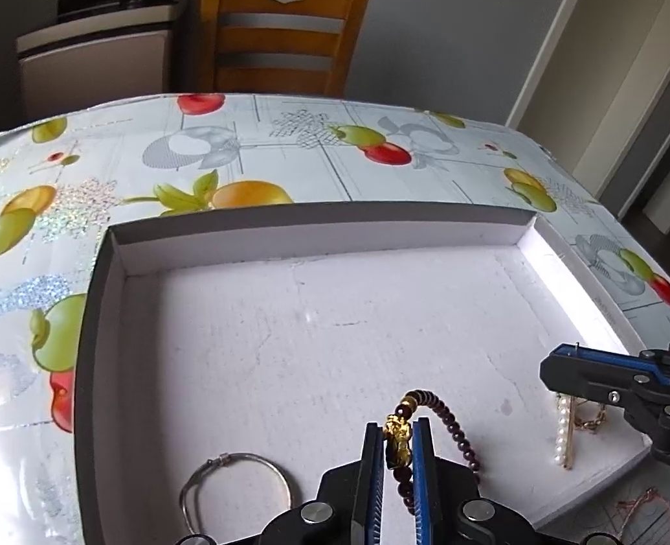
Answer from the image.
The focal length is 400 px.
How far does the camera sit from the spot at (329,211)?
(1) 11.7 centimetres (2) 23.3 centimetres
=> (2)
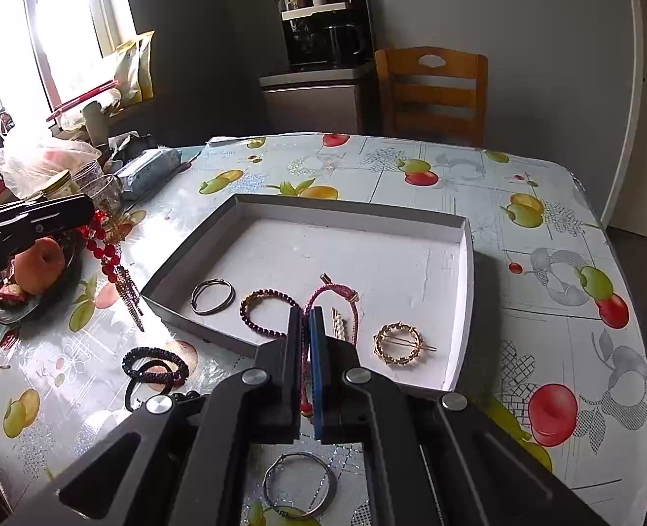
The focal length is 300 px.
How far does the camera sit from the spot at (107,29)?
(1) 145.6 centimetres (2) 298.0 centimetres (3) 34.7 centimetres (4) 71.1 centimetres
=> (4)
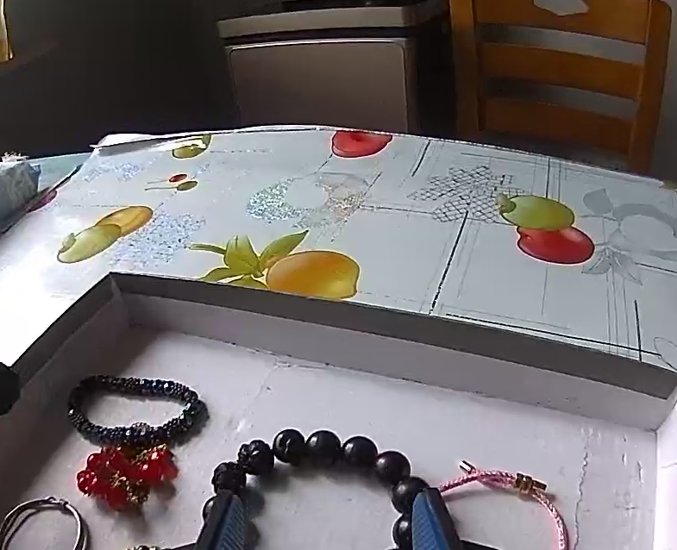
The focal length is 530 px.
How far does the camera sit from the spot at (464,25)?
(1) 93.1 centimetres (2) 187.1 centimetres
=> (1)
